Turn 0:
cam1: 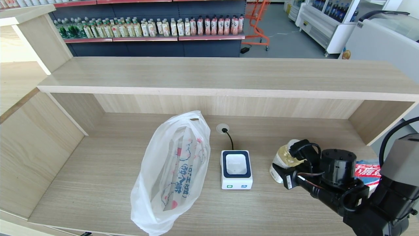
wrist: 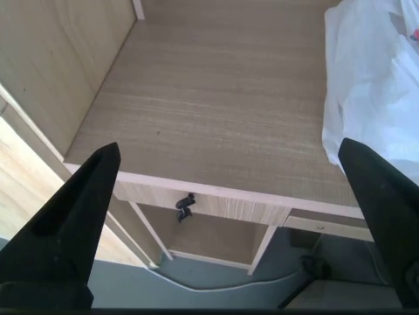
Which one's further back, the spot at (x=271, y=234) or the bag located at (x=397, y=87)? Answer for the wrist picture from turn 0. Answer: the spot at (x=271, y=234)
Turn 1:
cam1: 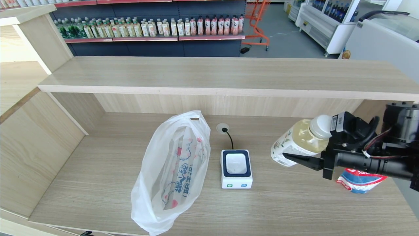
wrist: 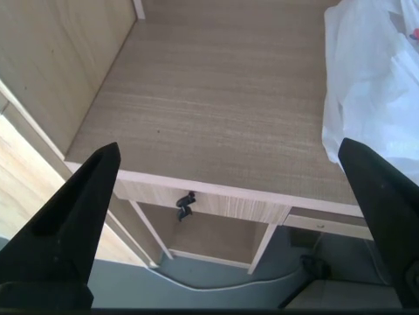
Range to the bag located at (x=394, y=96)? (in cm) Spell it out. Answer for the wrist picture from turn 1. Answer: twenty-eight centimetres
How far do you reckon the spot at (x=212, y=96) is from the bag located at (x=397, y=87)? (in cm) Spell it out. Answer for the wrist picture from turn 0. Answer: twenty-five centimetres
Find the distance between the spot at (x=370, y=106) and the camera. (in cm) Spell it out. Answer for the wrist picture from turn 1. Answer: twenty-nine centimetres
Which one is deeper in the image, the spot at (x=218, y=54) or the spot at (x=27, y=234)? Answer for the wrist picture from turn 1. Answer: the spot at (x=218, y=54)
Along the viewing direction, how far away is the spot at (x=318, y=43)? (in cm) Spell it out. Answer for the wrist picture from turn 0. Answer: fifty-one centimetres
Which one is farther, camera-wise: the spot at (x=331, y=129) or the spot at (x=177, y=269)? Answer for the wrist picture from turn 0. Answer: the spot at (x=177, y=269)
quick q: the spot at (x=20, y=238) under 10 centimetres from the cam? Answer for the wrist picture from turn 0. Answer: yes
